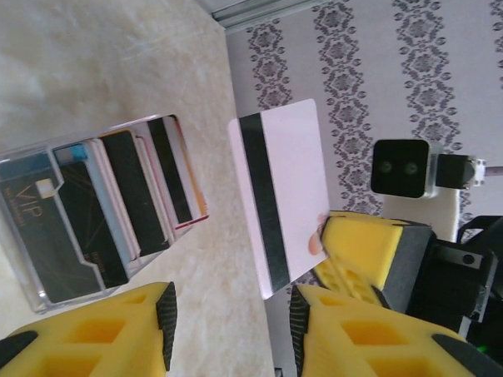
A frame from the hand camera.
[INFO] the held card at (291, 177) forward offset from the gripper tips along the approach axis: 7 cm
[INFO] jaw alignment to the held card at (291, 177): 3 cm right, 0 cm up
